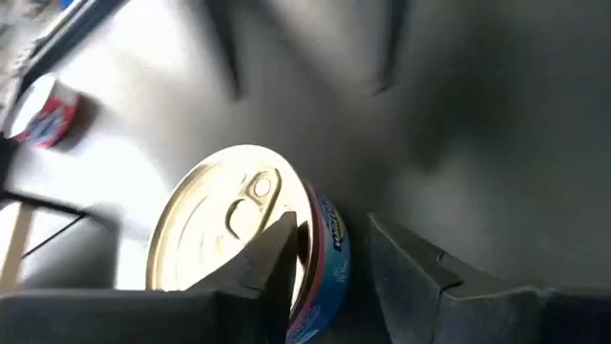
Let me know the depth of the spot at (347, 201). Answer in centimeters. 14.2 cm.
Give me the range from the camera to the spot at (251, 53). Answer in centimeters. 21.9 cm.
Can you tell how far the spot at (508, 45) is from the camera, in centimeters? 13.1 cm.
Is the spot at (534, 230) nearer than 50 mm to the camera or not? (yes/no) No.
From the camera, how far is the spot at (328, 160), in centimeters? 15.4 cm.
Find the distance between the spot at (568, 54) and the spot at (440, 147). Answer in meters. 0.058 m.
